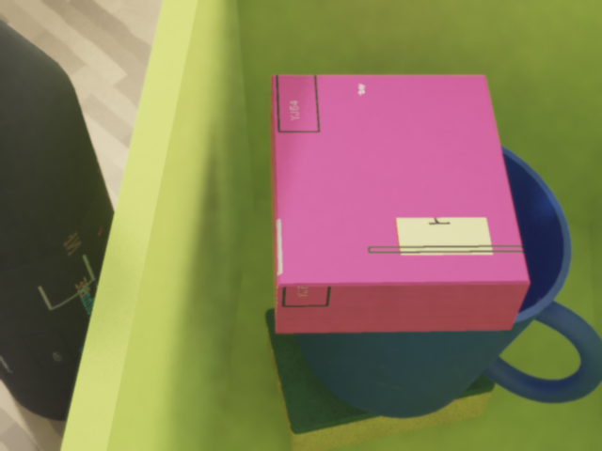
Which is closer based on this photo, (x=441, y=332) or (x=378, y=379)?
(x=441, y=332)

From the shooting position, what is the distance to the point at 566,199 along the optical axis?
1.632 feet

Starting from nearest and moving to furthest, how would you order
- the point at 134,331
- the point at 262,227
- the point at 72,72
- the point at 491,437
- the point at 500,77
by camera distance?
the point at 134,331, the point at 500,77, the point at 491,437, the point at 262,227, the point at 72,72

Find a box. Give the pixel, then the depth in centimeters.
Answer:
(390, 206), 31.6 centimeters

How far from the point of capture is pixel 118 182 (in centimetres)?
53.5

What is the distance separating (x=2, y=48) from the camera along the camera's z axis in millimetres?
294

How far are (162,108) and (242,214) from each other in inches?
7.68

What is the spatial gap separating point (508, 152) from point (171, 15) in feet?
0.49

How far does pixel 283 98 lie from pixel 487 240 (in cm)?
8.8

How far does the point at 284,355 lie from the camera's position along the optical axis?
439mm

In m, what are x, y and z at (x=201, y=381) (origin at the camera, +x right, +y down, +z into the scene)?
(-0.039, 0.061, 0.384)

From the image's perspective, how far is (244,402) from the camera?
18.39 inches

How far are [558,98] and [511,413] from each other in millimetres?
150

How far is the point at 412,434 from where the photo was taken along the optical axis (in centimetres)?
45.9

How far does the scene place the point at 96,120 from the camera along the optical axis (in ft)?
1.83

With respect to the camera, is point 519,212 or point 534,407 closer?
point 519,212

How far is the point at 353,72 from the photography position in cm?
42.8

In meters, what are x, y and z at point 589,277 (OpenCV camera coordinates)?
(0.148, 0.027, 0.501)
